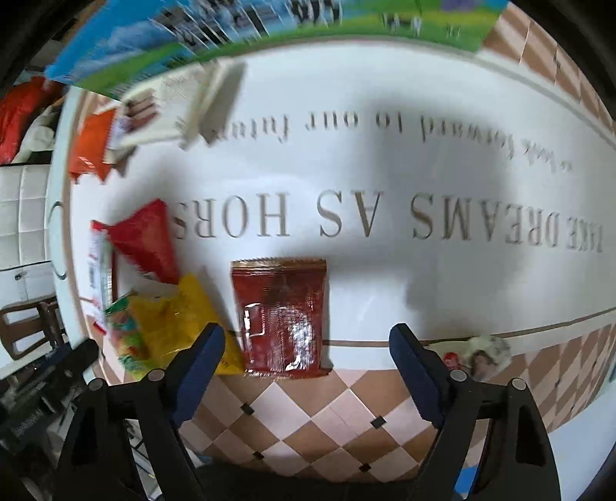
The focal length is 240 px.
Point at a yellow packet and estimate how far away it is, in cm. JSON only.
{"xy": [173, 320], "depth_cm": 17.1}
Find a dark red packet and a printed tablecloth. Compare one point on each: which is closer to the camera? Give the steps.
Dark red packet: pixel (285, 316), depth ≈ 16.2 cm
Printed tablecloth: pixel (385, 174), depth ≈ 13.8 cm
Depths: 13.8 < 16.2
Answer: printed tablecloth
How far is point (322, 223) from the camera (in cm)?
15.1
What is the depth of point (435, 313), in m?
0.144
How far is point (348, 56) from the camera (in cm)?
12.7
